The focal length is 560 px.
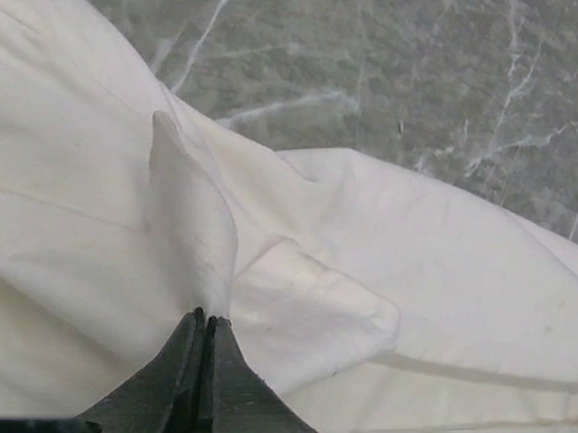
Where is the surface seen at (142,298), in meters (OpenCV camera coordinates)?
(-0.055, 0.031, 0.203)

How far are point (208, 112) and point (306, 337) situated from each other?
0.111 m

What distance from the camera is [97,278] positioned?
19.9 centimetres

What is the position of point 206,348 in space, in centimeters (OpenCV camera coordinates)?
(-1.7, 2.8, 11.3)

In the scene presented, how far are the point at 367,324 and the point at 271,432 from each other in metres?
0.181

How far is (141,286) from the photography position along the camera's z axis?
203 mm

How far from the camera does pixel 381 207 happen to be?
0.297 metres

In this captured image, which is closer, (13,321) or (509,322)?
(13,321)

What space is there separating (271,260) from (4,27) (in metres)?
0.138

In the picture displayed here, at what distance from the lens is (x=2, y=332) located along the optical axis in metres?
0.189

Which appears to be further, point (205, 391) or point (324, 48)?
point (324, 48)

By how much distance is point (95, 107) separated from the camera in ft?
0.667

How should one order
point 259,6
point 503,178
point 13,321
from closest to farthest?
point 13,321, point 259,6, point 503,178

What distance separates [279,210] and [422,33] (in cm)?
16.7

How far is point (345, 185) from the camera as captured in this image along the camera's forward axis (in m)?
0.284

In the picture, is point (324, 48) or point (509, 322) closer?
point (324, 48)

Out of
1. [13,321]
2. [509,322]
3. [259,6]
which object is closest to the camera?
[13,321]

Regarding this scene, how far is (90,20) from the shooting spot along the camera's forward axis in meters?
0.204

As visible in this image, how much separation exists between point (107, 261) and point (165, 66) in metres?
0.097

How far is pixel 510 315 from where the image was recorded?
33.4 cm

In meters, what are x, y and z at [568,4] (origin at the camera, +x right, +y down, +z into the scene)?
(0.210, -0.159, 0.456)

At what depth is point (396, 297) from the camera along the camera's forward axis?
11.62 inches
